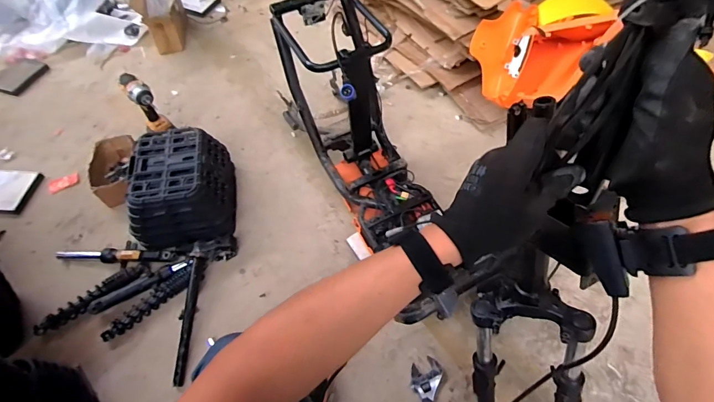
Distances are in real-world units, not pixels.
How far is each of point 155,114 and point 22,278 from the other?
0.610 meters

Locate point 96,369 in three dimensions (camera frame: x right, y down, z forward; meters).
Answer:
(-0.665, 0.431, 0.981)

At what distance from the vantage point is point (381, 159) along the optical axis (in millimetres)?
1202

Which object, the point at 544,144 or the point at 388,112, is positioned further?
the point at 388,112

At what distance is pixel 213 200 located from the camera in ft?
3.417

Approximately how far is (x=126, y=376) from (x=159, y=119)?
786mm

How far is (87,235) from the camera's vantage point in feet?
3.847

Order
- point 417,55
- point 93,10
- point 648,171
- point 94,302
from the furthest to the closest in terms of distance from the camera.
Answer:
1. point 93,10
2. point 417,55
3. point 94,302
4. point 648,171

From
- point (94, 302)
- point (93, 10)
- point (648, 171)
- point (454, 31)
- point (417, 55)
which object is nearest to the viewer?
point (648, 171)

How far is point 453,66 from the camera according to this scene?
1.344 m

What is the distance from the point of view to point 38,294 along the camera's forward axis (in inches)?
41.26

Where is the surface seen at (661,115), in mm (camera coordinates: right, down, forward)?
(197, -55, 249)

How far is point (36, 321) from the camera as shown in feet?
3.317

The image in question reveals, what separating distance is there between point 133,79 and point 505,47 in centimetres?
115.1

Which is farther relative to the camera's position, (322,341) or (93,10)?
(93,10)

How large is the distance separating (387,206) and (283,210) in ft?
1.080

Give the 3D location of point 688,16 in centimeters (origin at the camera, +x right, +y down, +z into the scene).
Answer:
(19.4, -10.8, 22.4)

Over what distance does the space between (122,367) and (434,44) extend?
55.34 inches

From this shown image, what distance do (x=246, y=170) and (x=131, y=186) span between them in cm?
35.9

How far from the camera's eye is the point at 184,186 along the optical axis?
40.43 inches

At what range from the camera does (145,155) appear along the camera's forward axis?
106.3 centimetres

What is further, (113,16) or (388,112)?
(113,16)

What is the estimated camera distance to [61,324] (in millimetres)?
1012
